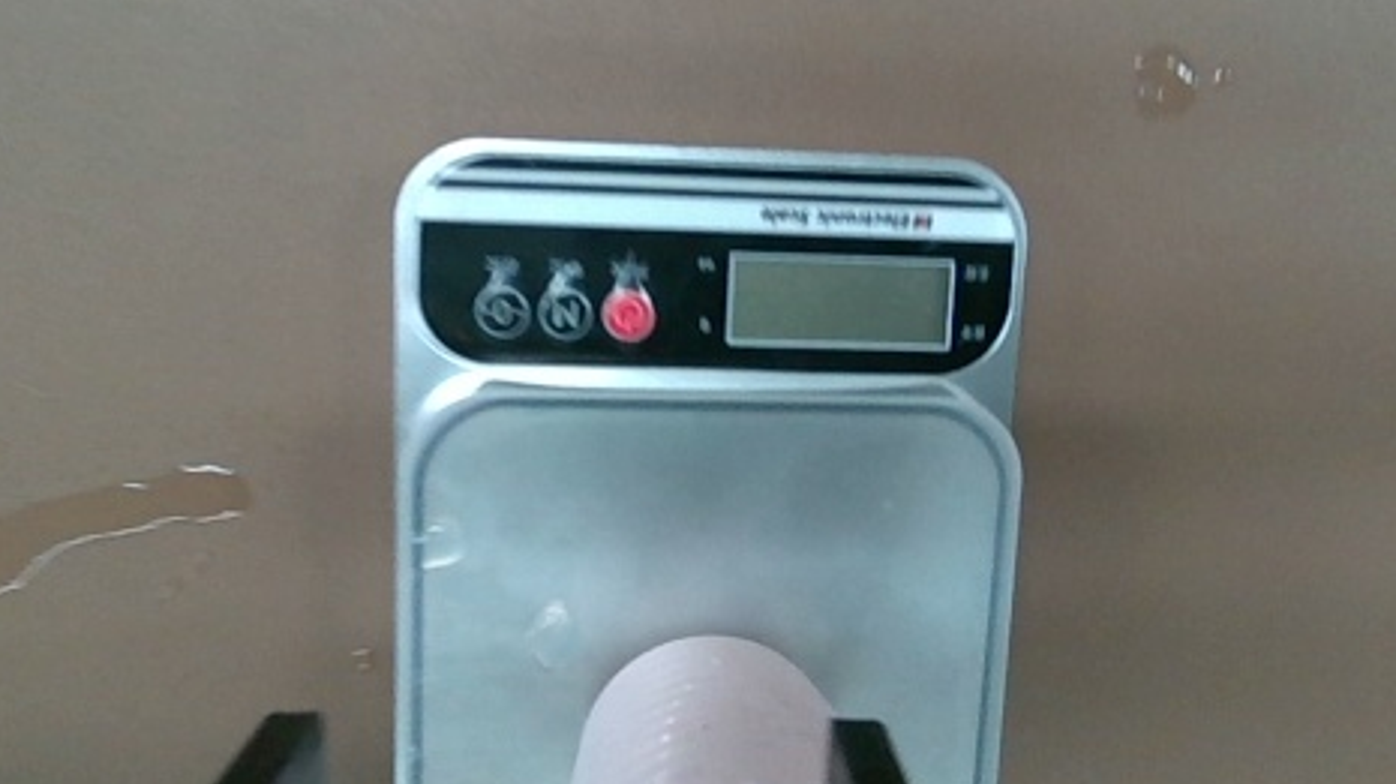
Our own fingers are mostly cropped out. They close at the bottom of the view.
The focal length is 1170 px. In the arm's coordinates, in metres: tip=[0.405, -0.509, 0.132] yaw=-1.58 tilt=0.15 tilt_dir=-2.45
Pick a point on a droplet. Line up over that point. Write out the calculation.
Droplet: pixel (556, 632)
Going straight down, the gripper lands at: (559, 514)
Error right in the picture ≈ -0.002 m
Error up in the picture ≈ -0.027 m
Picture right, in the arm's axes = (cos(yaw), sin(yaw)) = (cos(-1.58), sin(-1.58)) = (-0.009, -1.000)
Picture up, in the arm's axes = (-sin(yaw), cos(yaw)) = (1.000, -0.009)
Move = error right × picture right + error up × picture up = -0.002 × (-0.009, -1.000) + (-0.027) × (1.000, -0.009) = (-0.027, 0.002) m
Target = tip + move = (0.405, -0.509) + (-0.027, 0.002) = (0.378, -0.507) m
Distance to move = √((-0.027)² + 0.002²) = 0.027 m
Lined up before the move (within 0.02 m)? 0.027 ≥ 0.02, so no
